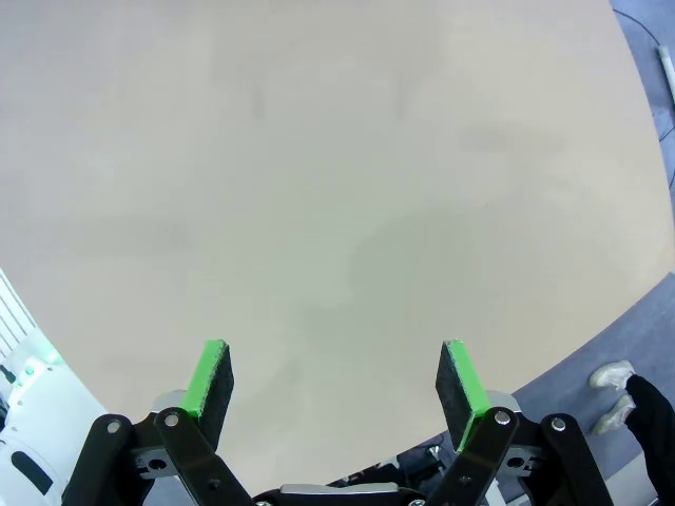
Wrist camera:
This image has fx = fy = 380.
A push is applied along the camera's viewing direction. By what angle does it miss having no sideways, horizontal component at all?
Approx. 18°.

